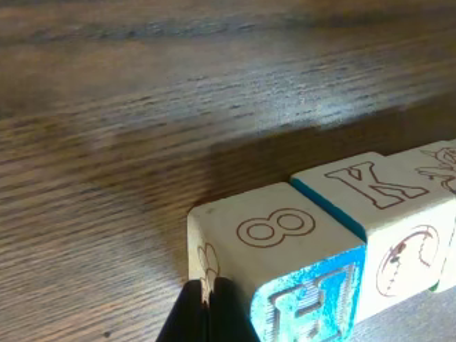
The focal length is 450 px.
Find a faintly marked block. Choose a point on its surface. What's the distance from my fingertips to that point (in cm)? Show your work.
Where the fingertips would meet: pixel (207, 303), depth ≈ 9.5 cm
Faintly marked block: pixel (267, 242), depth ≈ 9.8 cm
Ahead = object depth - fingertip depth = 9.8 - 9.5 = 0.3 cm
Right of the fingertips ≈ 1.3 cm
Down from the fingertips ≈ -1.3 cm
Distance = √(ahead² + right² + down²) = √(0.3² + 1.3² + (-1.3)²) = 1.9 cm
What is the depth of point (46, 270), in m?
0.099
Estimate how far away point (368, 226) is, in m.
0.098
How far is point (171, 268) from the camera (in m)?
0.116
